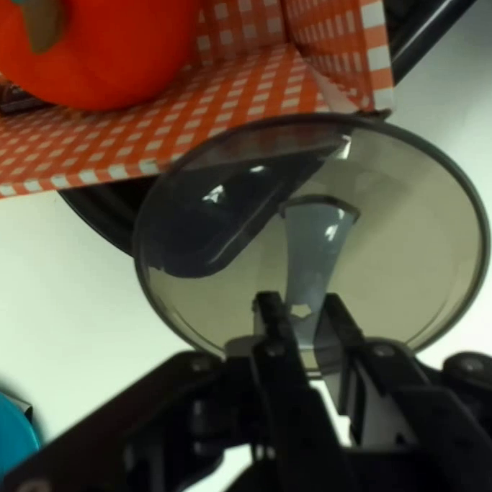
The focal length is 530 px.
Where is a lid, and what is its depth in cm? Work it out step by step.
Pixel: (405, 246)
Opposite edges: (307, 114), (312, 341)
Size in pixels = √((312 - 307)² + (341 - 114)²) = 227 px
True size ≈ 6.9 cm
Depth = focal length × true size / size in pixels = 530 × 6.9 / 227 = 16.1 cm
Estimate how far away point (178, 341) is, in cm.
32.0
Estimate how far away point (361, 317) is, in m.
0.167
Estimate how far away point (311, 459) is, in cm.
8.4
